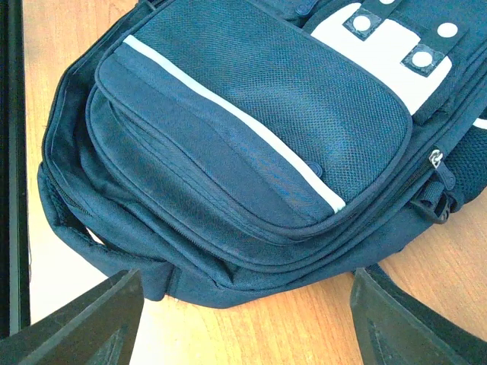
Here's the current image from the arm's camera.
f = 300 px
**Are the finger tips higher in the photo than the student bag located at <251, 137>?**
no

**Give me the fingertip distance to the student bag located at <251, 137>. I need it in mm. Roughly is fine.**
140

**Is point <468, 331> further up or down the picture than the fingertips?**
down

